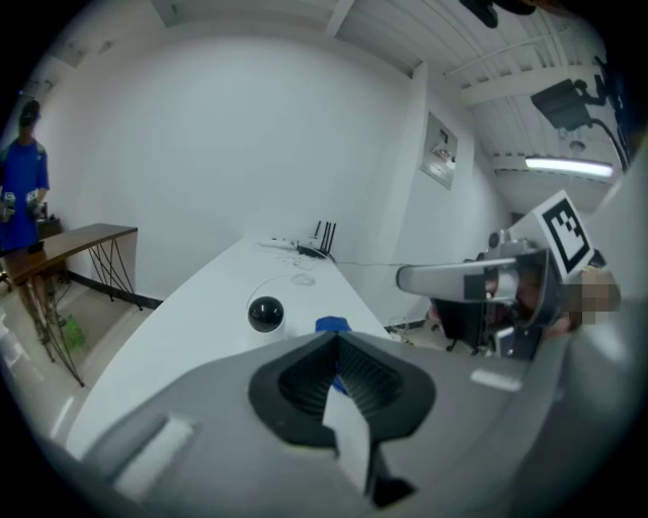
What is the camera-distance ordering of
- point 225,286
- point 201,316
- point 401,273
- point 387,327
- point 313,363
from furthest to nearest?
point 387,327, point 225,286, point 201,316, point 401,273, point 313,363

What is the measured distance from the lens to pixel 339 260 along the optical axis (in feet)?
4.195

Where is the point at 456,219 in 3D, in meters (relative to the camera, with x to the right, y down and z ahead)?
(1.274, -0.379, 1.255)

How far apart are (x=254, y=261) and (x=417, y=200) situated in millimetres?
1186

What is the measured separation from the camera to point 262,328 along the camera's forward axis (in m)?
0.217

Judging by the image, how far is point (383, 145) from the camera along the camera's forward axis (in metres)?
1.046

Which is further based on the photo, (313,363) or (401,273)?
(401,273)

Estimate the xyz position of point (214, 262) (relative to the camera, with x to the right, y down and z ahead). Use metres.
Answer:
(-0.473, 0.024, 0.539)

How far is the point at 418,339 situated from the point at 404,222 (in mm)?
1252

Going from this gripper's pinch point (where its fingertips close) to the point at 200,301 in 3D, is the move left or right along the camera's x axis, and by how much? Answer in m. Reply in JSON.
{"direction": "left", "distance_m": 0.343}

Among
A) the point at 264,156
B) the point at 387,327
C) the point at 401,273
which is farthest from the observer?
the point at 387,327

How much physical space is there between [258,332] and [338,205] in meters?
1.061

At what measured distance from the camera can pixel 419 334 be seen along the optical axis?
1456 millimetres

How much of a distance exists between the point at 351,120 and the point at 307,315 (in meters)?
1.320

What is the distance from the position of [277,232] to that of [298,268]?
19.23 inches

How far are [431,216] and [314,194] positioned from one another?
98.6 centimetres

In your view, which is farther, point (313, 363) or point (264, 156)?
point (264, 156)

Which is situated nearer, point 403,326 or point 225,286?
point 225,286

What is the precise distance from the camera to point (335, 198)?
1.104m

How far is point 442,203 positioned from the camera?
113.3 cm

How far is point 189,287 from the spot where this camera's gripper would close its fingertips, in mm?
484

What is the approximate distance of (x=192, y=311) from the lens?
28.2 cm

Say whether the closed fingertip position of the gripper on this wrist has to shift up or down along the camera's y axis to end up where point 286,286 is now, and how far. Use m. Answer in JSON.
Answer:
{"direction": "down", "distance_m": 0.053}

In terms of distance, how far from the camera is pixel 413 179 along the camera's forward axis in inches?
38.72

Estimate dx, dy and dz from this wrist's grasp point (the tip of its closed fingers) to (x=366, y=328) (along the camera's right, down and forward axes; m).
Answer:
(0.092, 0.144, 0.279)

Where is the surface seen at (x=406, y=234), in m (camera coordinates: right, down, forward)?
(0.602, -0.176, 1.114)

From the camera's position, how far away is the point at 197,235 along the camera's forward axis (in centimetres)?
88.5
